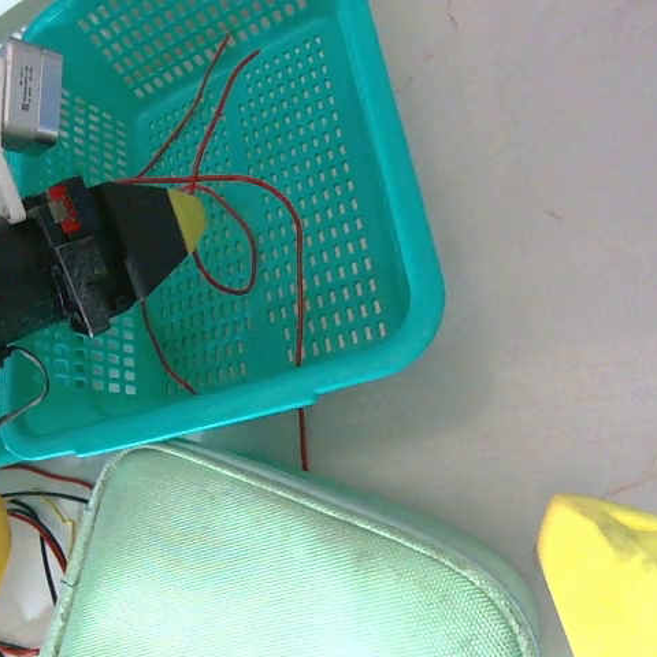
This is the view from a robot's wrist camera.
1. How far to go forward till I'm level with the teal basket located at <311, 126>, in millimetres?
about 353 millimetres
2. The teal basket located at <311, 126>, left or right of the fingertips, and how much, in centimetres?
right: 2.8 centimetres
